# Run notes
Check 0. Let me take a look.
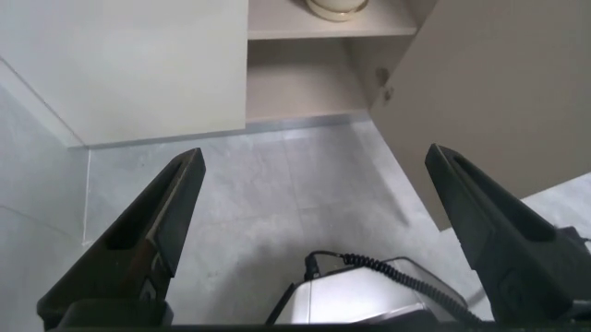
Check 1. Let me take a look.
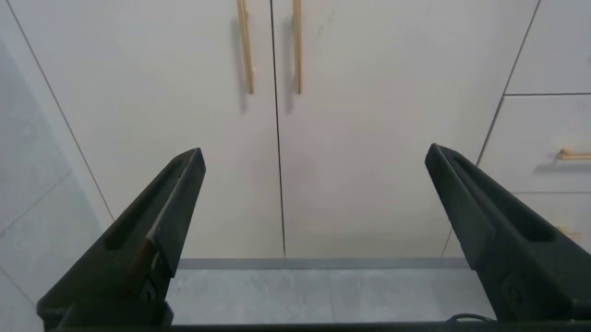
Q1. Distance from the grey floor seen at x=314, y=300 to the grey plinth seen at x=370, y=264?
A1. 183 mm.

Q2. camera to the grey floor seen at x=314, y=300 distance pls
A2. 783 mm.

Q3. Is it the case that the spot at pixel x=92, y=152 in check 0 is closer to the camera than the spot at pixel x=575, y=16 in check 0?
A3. No.

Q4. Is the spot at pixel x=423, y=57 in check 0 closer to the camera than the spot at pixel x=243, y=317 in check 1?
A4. Yes.

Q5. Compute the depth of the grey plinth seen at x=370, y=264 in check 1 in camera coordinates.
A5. 829 mm.

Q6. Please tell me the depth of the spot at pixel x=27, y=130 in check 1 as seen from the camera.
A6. 514 mm.

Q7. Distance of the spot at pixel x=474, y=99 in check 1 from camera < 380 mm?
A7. No.

